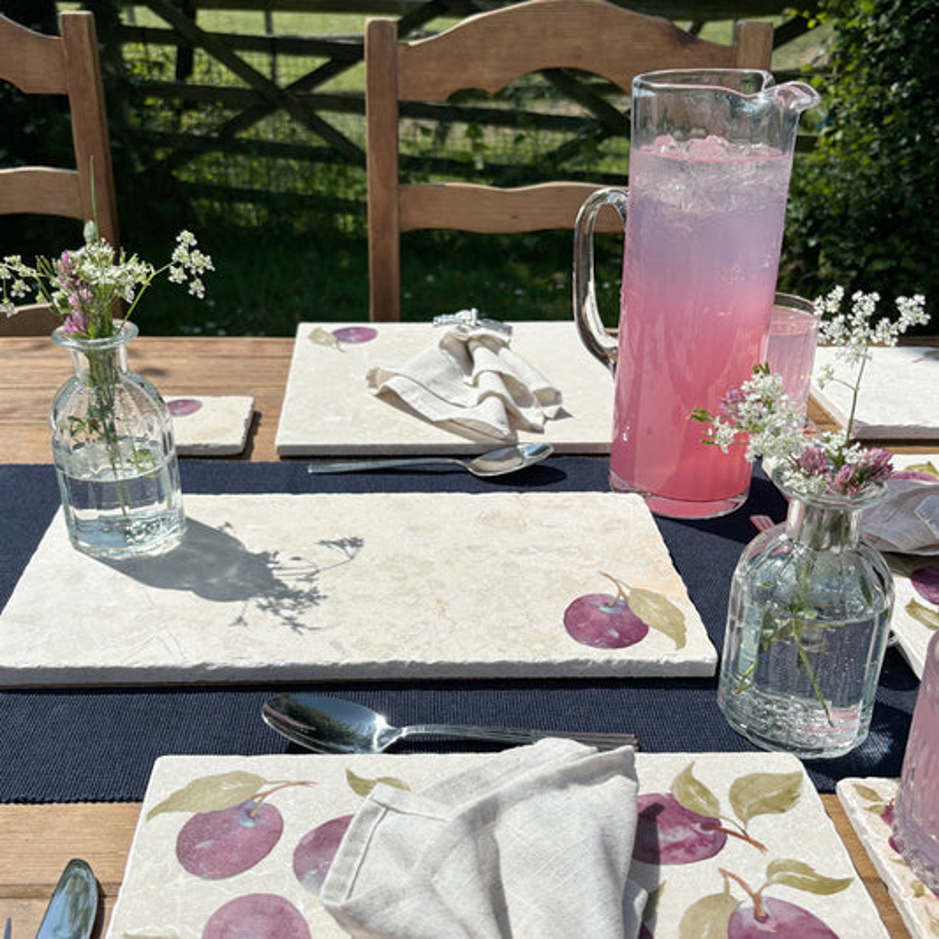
What's the overall length of the glass pitcher in cm? A rough figure will do.
I'd say 25 centimetres.

What's the grasp width for the small glass vase with flowers at (809, 557) in cm? A rough figure will do.
Around 7 centimetres across.

How long is the large stone serving platter at (346, 779) from one end to the other in cm? A rough figure will do.
31 centimetres.

The silver spoon at (381, 735) — real length in cm? A rough figure will do.
Probably 18 centimetres.

So how long's the small glass vase with flowers at (809, 557) in cm? A rough figure will do.
Estimated 21 centimetres.

Determine the distance from the crumpled beige napkin at (471, 384) to the large stone serving platter at (346, 779). In cm, please. A rough figure will do.
Roughly 44 centimetres.

